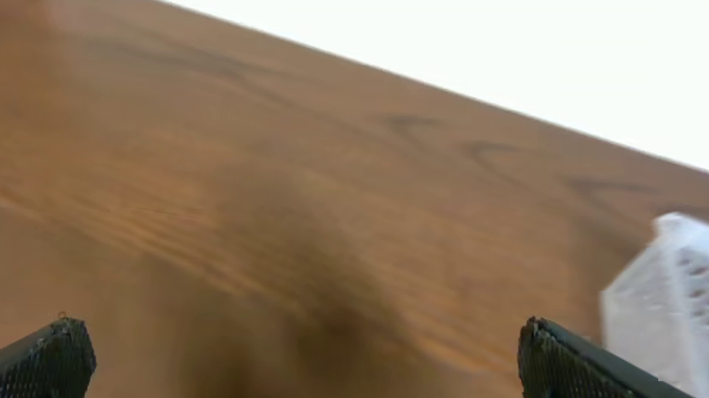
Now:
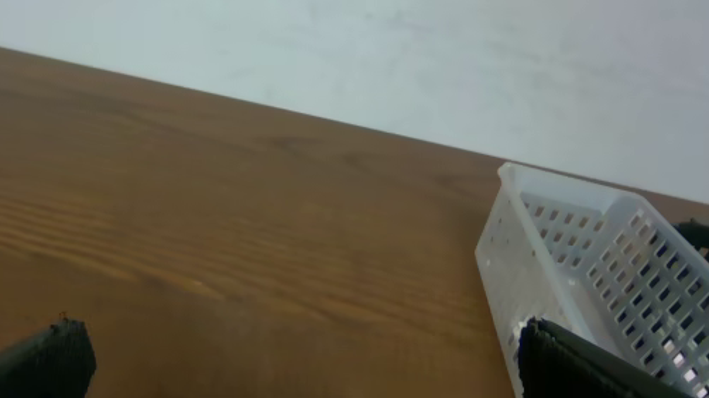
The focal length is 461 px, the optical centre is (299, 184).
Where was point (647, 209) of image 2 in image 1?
out of view
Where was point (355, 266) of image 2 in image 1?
[460, 298]
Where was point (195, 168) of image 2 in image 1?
[303, 155]
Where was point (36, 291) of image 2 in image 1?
[146, 297]
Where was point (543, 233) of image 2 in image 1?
[696, 295]
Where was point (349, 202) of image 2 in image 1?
[464, 211]
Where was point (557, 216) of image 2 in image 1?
out of view
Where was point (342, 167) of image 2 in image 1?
[461, 161]
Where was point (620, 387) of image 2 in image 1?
on the gripper
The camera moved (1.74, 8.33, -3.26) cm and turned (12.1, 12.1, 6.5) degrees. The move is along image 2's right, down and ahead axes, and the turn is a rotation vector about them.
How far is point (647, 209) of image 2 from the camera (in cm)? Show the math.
Match in image 1: out of view, so can't triangulate
Estimated depth ~ 36.2 cm
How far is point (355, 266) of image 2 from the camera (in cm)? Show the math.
Match in image 1: (460, 298)
Lens distortion: small
With the camera's turn undone = (460, 298) rotated by (-12.1, -12.1, -6.5) degrees = (382, 385)
Disparity in y = 385 - 266 = 119 px
Pixels from centre = 385 - 184 = 201 px
Depth = (focal length * move down - pixels from centre * move ahead) / disparity = (461 * 8.33 - 201 * (-3.26)) / 119 = (3840.13 - (-655.26)) / 119 = 4495.39 / 119 = 37.8 cm
